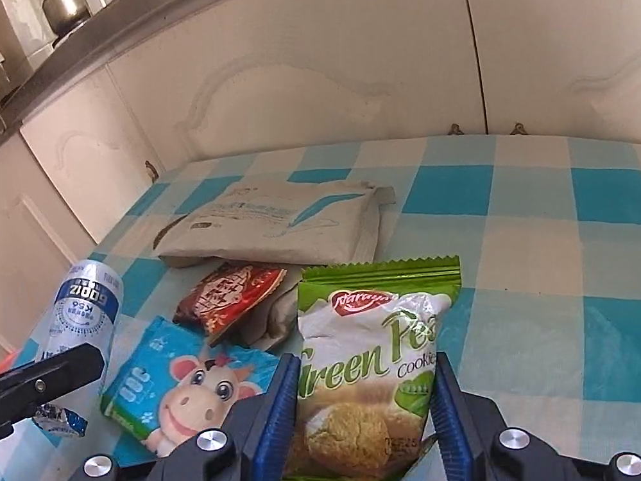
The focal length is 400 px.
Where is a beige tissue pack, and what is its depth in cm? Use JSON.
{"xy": [277, 225], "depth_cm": 22.5}
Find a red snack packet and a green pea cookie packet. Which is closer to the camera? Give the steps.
Red snack packet: pixel (232, 299), depth ~ 19.3 cm
Green pea cookie packet: pixel (373, 360), depth ~ 10.7 cm
Depths: 10.7 < 19.3
Answer: green pea cookie packet
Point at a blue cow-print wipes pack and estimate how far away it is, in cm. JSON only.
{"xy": [181, 392], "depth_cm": 17.5}
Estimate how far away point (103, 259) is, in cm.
32.2
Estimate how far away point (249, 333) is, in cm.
19.7
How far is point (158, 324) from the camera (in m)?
0.221
